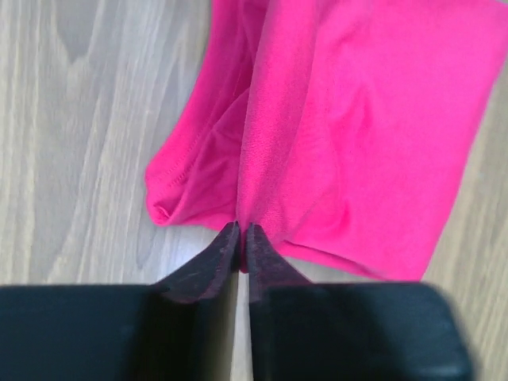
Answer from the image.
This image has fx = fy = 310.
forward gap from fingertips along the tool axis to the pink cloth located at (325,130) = 8.7 centimeters
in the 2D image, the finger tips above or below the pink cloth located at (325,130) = below
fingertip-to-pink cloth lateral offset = right 5.4 centimeters
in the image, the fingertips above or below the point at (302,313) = above
